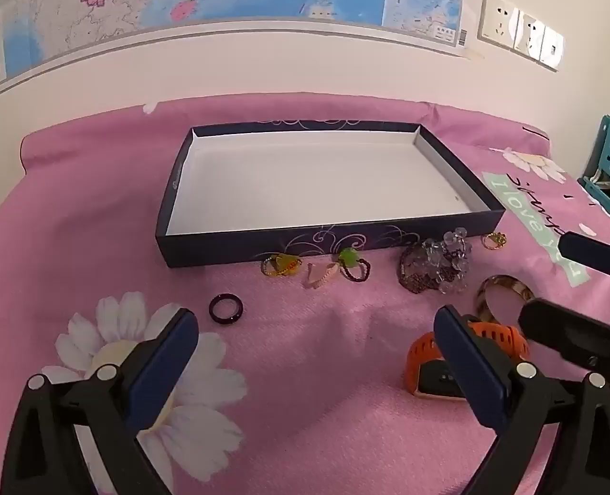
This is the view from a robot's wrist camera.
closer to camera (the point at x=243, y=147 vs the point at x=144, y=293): The point at x=144, y=293
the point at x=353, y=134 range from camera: 34.7 cm
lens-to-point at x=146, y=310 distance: 17.5 cm
